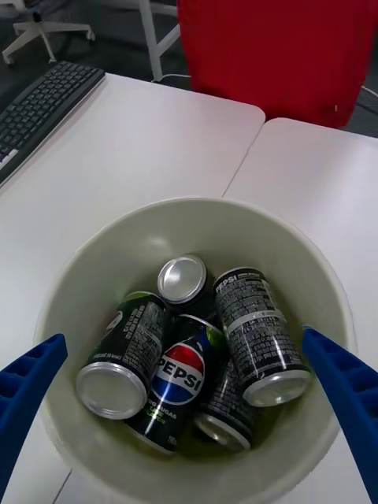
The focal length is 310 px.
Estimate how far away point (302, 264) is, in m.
0.232
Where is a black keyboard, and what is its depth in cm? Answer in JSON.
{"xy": [31, 116], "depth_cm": 66.4}
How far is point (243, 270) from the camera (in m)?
0.277
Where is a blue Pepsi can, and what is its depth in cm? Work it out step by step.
Pixel: (176, 387)
Edges: (146, 443), (208, 323)
Size in the image = √((208 − 146)² + (443 − 323)²) = 135 px
Physical size ≈ 10.3 cm
Depth = focal length × physical size ÷ size in the image = 310 × 10.3 ÷ 135 = 23.7 cm
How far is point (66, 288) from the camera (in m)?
0.239
